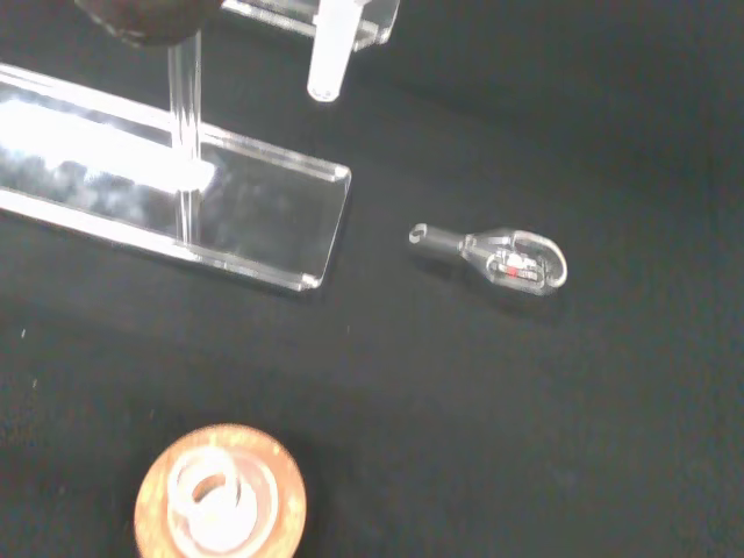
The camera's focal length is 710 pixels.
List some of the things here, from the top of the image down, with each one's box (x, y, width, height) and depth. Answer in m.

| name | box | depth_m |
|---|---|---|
| clear glass rod | [169, 33, 33, 210] | 0.367 |
| clear acrylic tray | [0, 64, 351, 228] | 0.454 |
| round wooden stand | [134, 424, 172, 134] | 0.324 |

